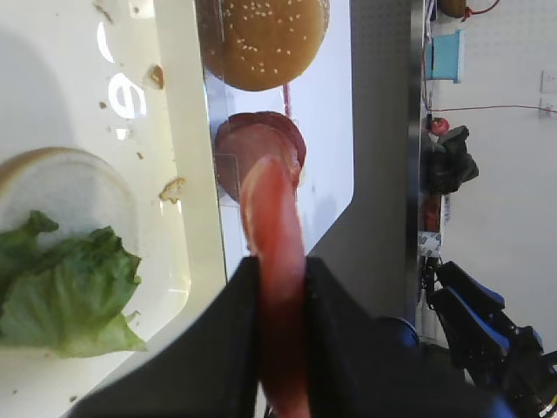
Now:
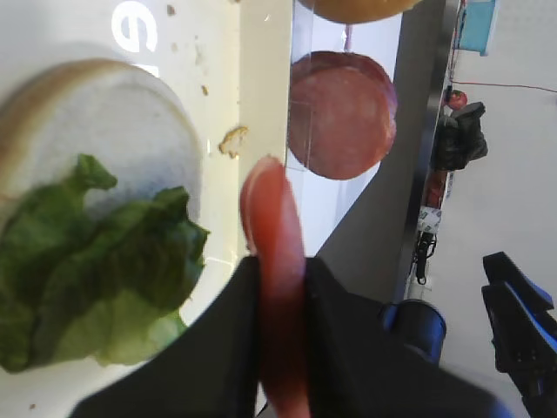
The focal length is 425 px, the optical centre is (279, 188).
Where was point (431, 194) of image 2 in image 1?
[428, 219]
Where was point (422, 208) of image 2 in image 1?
[420, 233]
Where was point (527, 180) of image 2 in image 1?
[523, 195]
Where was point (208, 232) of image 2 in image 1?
[140, 259]
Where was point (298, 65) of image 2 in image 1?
[223, 126]
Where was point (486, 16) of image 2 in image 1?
[453, 47]
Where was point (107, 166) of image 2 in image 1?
[51, 217]
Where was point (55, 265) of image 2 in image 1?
[15, 280]
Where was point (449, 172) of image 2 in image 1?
[443, 196]
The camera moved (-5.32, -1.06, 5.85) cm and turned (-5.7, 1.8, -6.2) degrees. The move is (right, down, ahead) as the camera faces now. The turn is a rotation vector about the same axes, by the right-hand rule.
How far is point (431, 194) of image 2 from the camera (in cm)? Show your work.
Match in image 1: (428, 219)
Lens distortion: small
Without the rotation = (428, 219) rotated by (5.7, -1.8, 6.2) degrees = (411, 192)
Shift in x = 411 - 431 = -20 px
Pixels from centre = 411 - 279 = 132 px
Depth = (focal length × move right - pixels from centre × move ahead) / shift = (425 × (-5.32) - 132 × 5.85) / (-20) = (-2261 - 772.2) / (-20) = -3033.2 / (-20) = 151.7 cm
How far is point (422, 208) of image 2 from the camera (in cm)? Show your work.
Match in image 1: (420, 233)
Lens distortion: small
Without the rotation = (420, 233) rotated by (5.7, -1.8, 6.2) degrees = (401, 204)
Shift in x = 401 - 422 = -21 px
Pixels from centre = 401 - 279 = 122 px
Depth = (focal length × move right - pixels from centre × move ahead) / shift = (425 × (-5.32) - 122 × 5.85) / (-21) = (-2261 - 713.7) / (-21) = -2974.7 / (-21) = 141.7 cm
